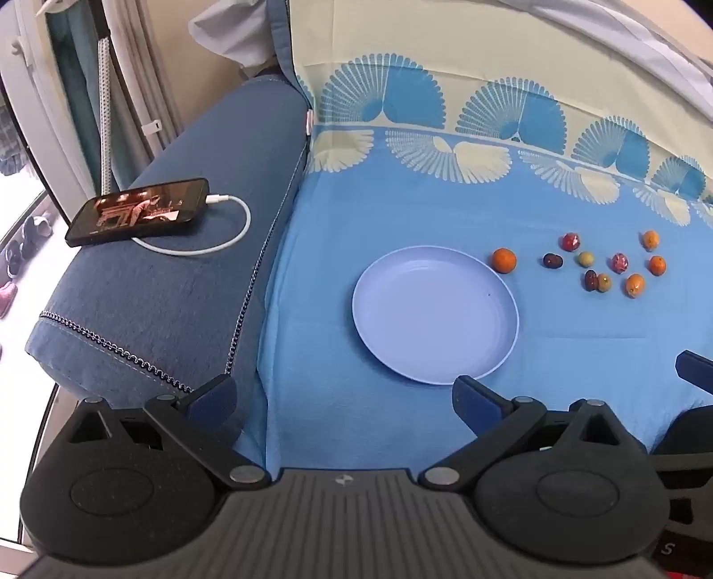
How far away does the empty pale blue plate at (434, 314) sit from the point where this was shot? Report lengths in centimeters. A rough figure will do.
39
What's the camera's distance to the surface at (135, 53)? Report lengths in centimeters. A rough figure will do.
56
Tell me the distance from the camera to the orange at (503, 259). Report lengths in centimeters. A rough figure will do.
42
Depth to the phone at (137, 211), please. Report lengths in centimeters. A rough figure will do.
28
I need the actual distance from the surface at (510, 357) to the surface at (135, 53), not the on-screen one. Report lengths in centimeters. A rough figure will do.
107
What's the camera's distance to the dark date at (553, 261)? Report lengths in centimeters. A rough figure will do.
42
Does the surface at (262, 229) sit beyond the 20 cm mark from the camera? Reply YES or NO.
YES.
